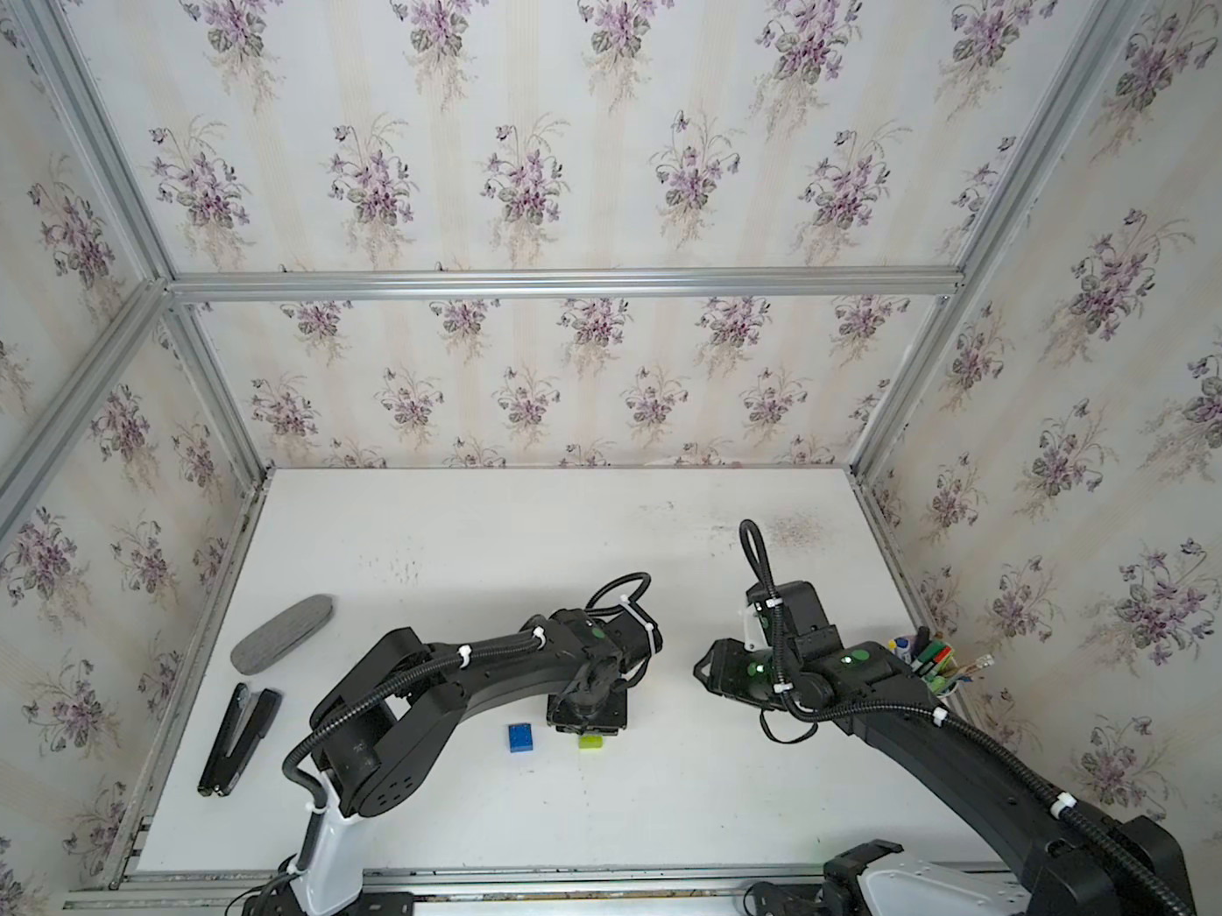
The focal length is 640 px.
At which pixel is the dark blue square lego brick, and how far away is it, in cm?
(520, 733), 87.7 cm
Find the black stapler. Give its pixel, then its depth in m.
(252, 710), 0.887 m
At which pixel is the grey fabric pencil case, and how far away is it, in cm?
(276, 632), 95.2 cm
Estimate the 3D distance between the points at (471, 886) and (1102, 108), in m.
1.21
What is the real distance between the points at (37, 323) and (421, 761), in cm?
68.4
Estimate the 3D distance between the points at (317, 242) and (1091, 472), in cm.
107.0
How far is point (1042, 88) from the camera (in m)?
0.79
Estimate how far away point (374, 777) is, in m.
0.49
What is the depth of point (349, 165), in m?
0.86
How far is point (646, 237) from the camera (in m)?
0.94
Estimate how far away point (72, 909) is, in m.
0.76
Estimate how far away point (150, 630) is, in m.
0.95
